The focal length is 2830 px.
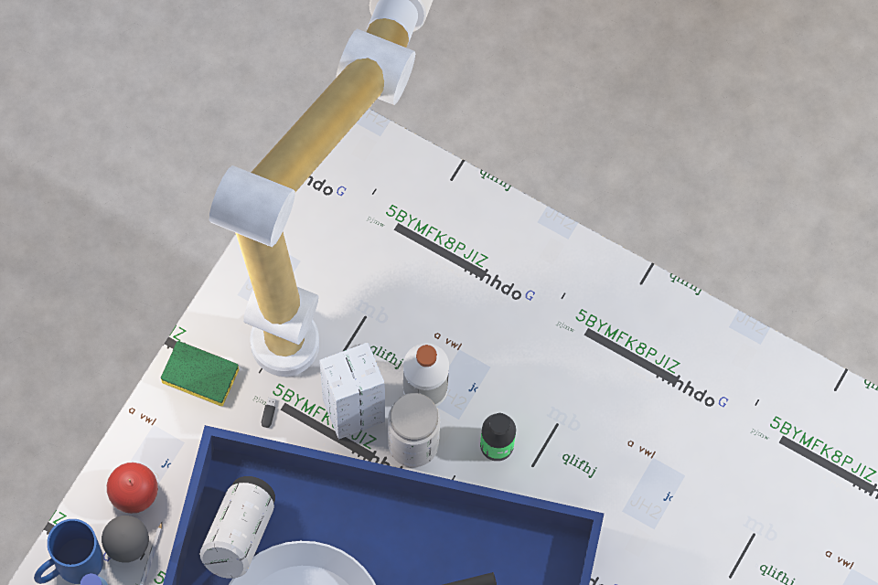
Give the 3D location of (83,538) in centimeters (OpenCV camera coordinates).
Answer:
(-52.4, 36.3, 416.7)

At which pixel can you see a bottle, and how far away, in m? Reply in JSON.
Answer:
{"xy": [426, 372], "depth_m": 4.119}

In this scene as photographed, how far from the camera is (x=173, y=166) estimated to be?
5.367 meters

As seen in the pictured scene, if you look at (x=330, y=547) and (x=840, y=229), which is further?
(x=840, y=229)

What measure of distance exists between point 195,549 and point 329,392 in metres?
0.318

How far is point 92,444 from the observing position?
5.185 metres

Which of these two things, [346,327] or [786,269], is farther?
[786,269]

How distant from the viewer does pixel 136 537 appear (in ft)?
13.479

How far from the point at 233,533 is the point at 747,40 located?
1.874 meters

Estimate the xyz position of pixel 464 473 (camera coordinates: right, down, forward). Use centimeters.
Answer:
(3.7, 26.9, 421.3)

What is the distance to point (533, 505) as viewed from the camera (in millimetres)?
4121

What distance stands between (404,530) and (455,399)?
0.217 metres

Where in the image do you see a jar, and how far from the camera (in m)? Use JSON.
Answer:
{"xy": [238, 527], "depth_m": 4.060}

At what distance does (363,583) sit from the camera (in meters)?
4.123

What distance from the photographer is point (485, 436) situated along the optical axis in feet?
13.596

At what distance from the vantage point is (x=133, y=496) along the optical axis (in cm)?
412.7

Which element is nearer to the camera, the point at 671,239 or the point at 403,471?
the point at 403,471

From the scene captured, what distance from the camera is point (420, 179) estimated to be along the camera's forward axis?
14.326 feet

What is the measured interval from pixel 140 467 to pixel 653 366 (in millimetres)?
786
